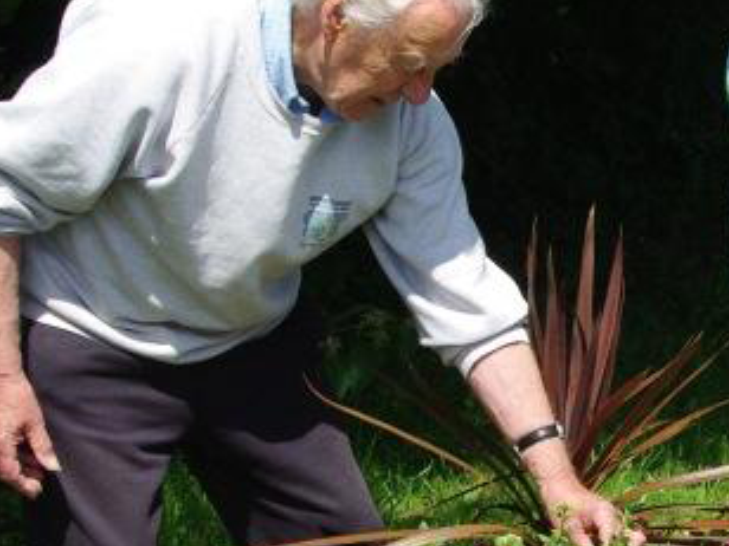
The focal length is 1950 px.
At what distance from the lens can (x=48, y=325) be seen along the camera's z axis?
329 centimetres

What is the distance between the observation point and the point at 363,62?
3018 mm

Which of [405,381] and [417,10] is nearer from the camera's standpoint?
[417,10]

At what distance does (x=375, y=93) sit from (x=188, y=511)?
7.77 feet

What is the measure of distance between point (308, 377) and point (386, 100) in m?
0.67

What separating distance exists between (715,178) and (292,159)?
17.3ft

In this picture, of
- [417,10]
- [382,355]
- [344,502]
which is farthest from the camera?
[382,355]

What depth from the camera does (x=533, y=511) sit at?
3683 millimetres

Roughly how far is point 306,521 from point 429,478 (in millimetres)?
1783

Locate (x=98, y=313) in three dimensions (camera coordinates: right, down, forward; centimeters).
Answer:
(-44, 7, 329)

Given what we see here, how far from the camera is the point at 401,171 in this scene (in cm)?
339

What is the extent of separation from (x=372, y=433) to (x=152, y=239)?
2.43 meters

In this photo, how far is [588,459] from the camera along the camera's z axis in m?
3.70

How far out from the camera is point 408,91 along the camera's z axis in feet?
10.1

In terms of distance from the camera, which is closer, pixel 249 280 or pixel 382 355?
pixel 249 280

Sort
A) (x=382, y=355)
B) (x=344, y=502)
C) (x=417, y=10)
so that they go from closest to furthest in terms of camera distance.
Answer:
(x=417, y=10) < (x=344, y=502) < (x=382, y=355)

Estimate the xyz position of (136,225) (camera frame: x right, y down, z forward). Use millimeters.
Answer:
(-364, -74, 3215)

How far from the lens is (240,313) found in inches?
131

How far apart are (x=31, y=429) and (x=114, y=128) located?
0.51 m

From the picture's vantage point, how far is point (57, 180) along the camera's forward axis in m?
3.07

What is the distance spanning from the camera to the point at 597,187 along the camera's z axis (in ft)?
25.7

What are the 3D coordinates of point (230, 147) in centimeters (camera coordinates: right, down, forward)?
(-21, -20, 314)
